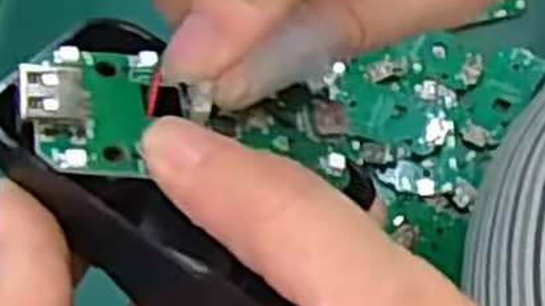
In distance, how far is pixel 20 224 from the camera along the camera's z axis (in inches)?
7.33

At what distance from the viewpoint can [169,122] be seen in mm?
188

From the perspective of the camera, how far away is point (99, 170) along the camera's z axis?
0.186 meters

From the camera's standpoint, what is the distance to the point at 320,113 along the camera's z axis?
208 millimetres

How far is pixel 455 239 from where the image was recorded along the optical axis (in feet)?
1.746

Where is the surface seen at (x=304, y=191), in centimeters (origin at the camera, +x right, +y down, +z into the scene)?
(0.6, 0.7, 17.6)

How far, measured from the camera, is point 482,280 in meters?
0.386

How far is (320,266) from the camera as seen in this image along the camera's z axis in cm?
17.0

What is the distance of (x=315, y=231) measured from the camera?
17.2 centimetres

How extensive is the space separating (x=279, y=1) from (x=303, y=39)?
0.016 meters

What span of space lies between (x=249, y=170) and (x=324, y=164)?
28 mm

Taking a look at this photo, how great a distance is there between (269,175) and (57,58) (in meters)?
0.051

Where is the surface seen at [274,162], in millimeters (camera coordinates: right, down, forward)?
(0, 2, 181)

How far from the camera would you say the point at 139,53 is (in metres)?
0.205

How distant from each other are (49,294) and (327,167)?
0.192 feet

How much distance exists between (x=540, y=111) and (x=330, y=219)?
0.236 m

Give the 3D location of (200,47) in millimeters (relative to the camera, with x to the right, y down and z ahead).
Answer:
(-13, -20, 191)

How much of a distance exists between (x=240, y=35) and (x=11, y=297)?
6.0 centimetres
